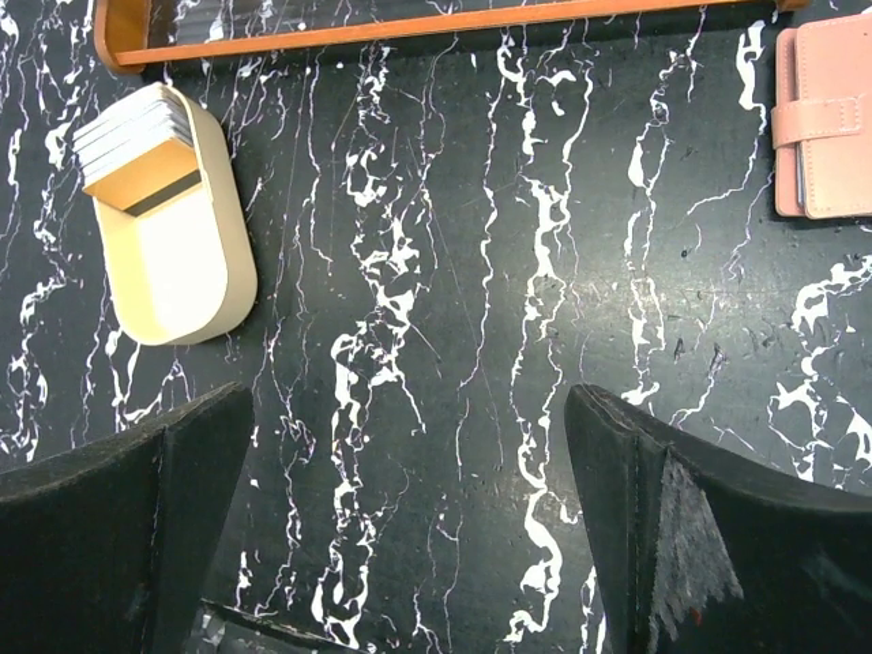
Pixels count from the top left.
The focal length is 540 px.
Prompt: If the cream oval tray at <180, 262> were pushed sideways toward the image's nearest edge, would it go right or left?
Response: left

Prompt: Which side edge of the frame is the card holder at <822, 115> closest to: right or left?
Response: right

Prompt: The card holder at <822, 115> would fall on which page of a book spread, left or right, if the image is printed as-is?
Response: right

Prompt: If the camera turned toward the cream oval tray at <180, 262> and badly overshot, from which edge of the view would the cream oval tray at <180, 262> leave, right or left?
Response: right

